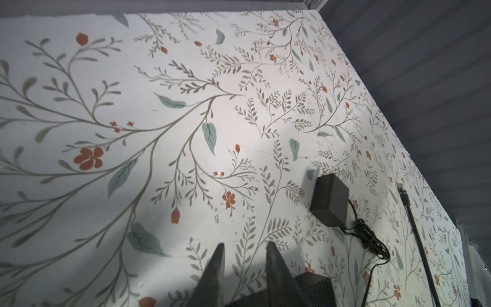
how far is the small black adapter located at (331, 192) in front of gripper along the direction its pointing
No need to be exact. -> Around 10 cm forward.
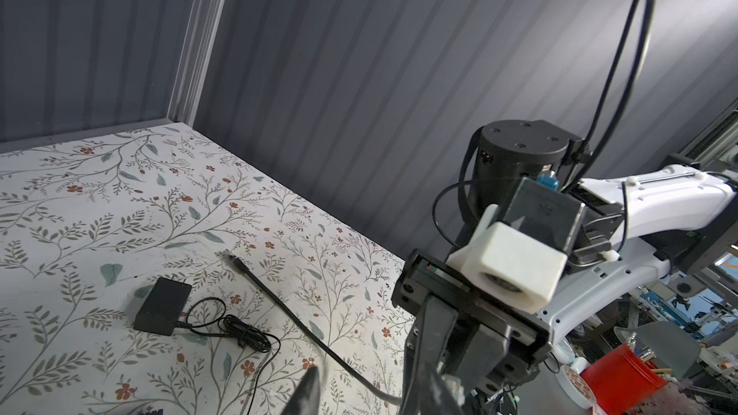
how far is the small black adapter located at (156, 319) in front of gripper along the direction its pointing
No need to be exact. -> Around 15 cm forward.
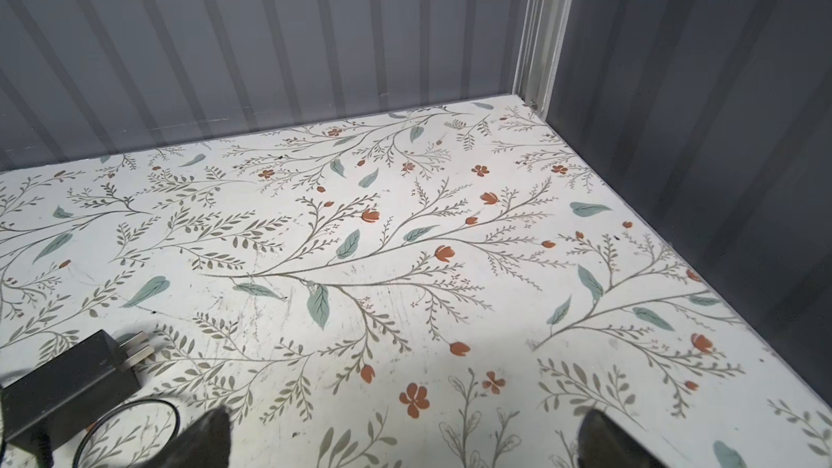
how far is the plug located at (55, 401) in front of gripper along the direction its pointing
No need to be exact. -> Around 6 cm forward.
